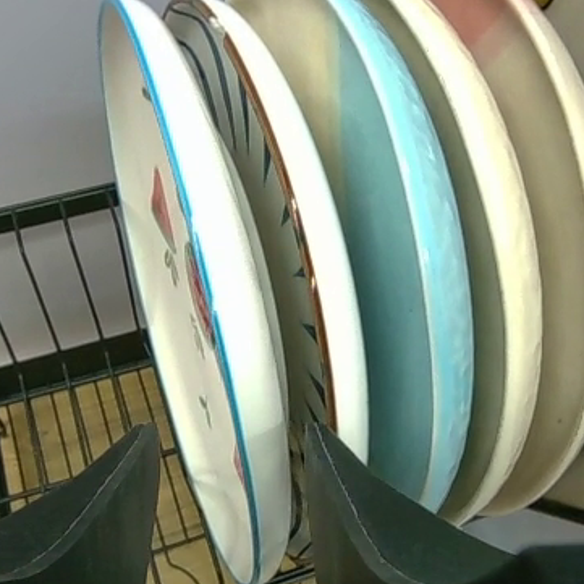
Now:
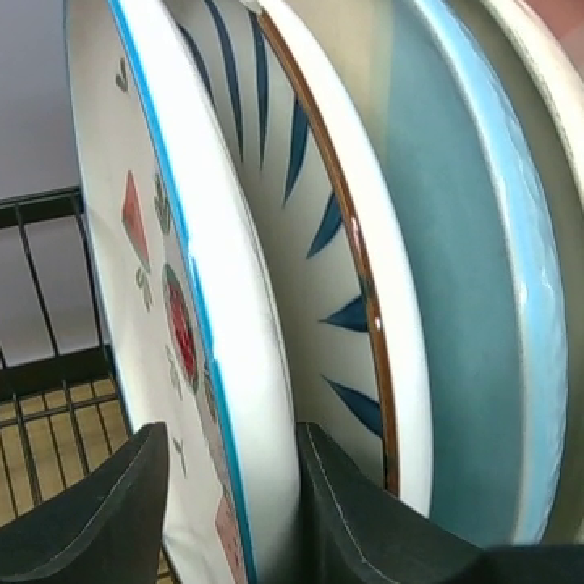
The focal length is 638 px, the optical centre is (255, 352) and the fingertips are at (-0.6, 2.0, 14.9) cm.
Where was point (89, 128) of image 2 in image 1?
[122, 133]
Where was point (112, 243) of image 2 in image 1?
[143, 230]
